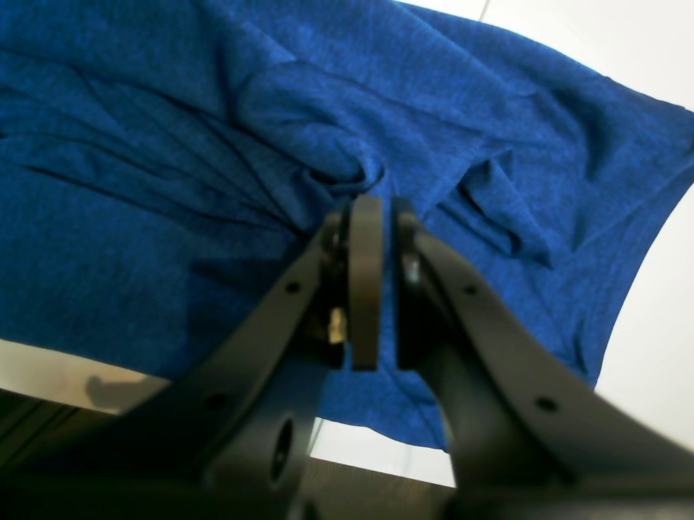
Compute the depth of the t-shirt seen at (96, 180) in camera coordinates. Give it in m. Answer in JSON.
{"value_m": 0.183}

What's the range from the camera to the surface at (183, 300)? Give it in m. Answer in JSON.
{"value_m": 0.197}

depth from camera for the surface at (153, 258)
Give it in m. Answer in JSON.
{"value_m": 0.192}

